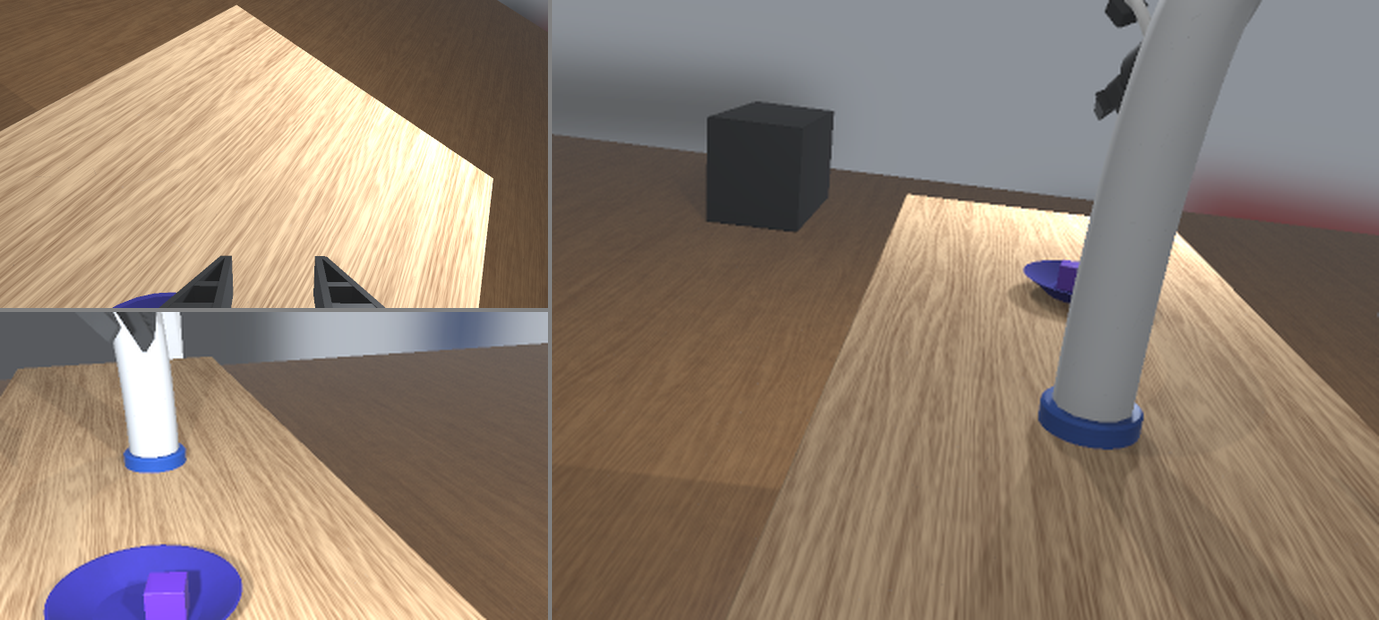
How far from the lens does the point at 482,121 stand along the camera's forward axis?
219.1 cm

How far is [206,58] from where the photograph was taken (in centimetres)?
55.3

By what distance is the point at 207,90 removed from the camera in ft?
1.682

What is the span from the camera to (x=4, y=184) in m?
0.343

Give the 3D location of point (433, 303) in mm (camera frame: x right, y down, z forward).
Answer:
(178, 167, 433)

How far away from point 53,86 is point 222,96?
3.301 ft

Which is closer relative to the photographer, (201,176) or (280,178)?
(201,176)

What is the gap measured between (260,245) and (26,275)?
0.668ft

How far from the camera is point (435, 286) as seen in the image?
450 mm

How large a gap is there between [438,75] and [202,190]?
2269 mm

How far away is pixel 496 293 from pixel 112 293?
150.3cm

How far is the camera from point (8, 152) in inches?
14.29

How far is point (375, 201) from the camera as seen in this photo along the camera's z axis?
1.637 feet

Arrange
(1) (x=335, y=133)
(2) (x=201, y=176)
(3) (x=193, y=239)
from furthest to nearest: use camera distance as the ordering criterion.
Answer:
(1) (x=335, y=133) → (2) (x=201, y=176) → (3) (x=193, y=239)

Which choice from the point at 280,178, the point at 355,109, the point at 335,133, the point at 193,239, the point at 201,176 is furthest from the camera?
the point at 355,109

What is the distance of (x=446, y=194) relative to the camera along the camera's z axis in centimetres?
56.1

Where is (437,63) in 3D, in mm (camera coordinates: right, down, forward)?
(1025, -564, 2448)

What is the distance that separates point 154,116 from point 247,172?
0.127 m

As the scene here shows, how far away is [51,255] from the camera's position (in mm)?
322

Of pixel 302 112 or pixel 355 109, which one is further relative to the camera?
pixel 355 109

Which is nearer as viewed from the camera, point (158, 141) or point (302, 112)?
point (158, 141)

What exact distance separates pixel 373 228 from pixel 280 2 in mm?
1972

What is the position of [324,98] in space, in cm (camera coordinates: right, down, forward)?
(7.6, -8.4, 59.6)
